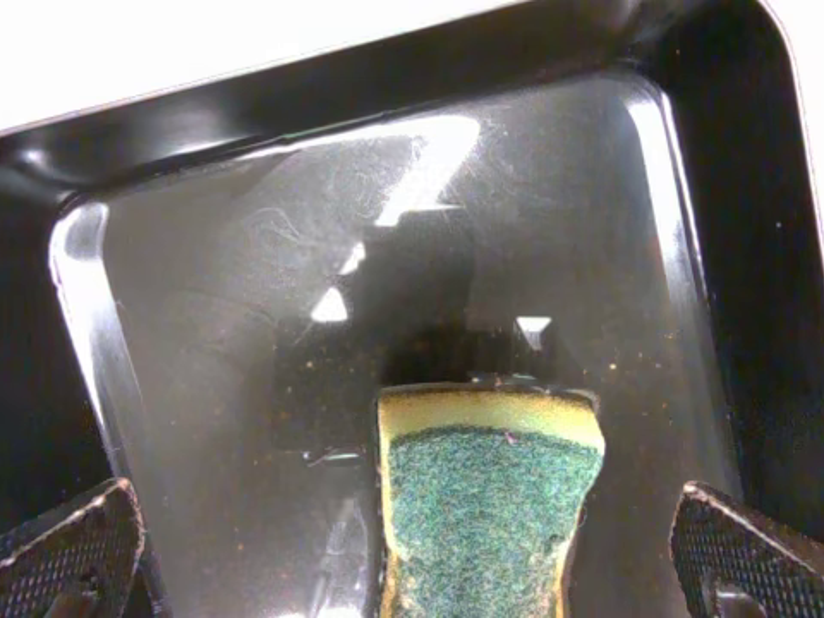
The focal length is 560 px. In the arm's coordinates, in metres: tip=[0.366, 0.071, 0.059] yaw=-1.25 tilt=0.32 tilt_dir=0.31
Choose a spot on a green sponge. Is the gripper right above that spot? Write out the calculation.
Green sponge: at (490, 452)
Where the gripper would land: (403, 447)
Gap right in the image ≈ 0.020 m
Gap up in the image ≈ 0.000 m
Image right, in the arm's axes = (cos(yaw), sin(yaw)) = (cos(-1.25), sin(-1.25)) = (0.315, -0.949)
Image up, in the arm's axes = (-sin(yaw), cos(yaw)) = (0.949, 0.315)
Move = gap right × image right + gap up × image up = 0.020 × (0.315, -0.949) + 0.000 × (0.949, 0.315) = (0.006, -0.019) m
Target = tip + move = (0.366, 0.071) + (0.006, -0.019) = (0.372, 0.052) m
Length of the move = √(0.006² + (-0.019)²) = 0.01992 m
Lined up (within 0.02 m)? 0.01992 < 0.02, so yes
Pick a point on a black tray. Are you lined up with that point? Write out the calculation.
Black tray: at (246, 248)
Where the gripper would land: (403, 447)
Gap right in the image ≈ -0.043 m
Gap up in the image ≈ 0.045 m
Image right, in the arm's axes = (cos(yaw), sin(yaw)) = (cos(-1.25), sin(-1.25)) = (0.315, -0.949)
Image up, in the arm's axes = (-sin(yaw), cos(yaw)) = (0.949, 0.315)
Move = gap right × image right + gap up × image up = -0.043 × (0.315, -0.949) + 0.045 × (0.949, 0.315) = (0.029, 0.055) m
Target = tip + move = (0.366, 0.071) + (0.029, 0.055) = (0.395, 0.126) m
Length of the move = √(0.029² + 0.055²) = 0.062 m
Lined up (within 0.02 m)? 0.062 ≥ 0.02, so no
